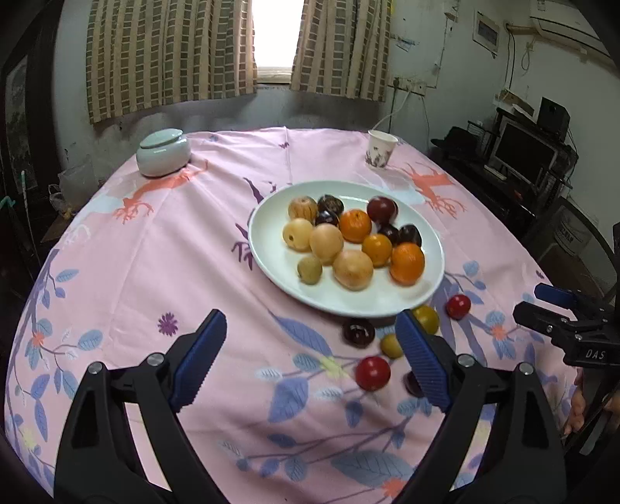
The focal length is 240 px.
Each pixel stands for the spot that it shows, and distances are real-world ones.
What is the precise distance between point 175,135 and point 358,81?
83.1cm

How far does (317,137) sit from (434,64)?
3.426 feet

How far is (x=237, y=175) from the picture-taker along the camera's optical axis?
43.1cm

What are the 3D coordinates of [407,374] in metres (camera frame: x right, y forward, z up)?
(0.094, 0.192, -0.124)

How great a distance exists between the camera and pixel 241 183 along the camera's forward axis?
41.8 centimetres

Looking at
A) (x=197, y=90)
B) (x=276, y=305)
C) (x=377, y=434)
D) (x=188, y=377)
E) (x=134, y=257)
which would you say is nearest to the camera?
(x=188, y=377)

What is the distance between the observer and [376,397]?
175mm

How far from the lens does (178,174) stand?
44.3 centimetres

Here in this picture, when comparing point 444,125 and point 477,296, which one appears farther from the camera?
point 444,125

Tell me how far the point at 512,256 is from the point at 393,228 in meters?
0.265

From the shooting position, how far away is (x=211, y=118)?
98.7 cm

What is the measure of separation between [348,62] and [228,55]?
51.7 cm

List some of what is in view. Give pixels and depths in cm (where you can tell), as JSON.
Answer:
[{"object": "white plate", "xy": [271, 248], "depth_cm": 28.8}, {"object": "monitor", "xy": [523, 153]}, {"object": "pale lidded jar", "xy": [164, 153], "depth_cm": 41.6}, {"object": "paper cup", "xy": [381, 149], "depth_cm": 48.8}]

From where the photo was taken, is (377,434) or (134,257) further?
(134,257)

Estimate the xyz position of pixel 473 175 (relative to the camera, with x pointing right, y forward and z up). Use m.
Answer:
(0.841, 0.979, 0.362)

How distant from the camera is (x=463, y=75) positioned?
94.9 centimetres

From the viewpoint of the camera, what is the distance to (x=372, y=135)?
47.9 cm

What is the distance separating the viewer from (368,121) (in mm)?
1139
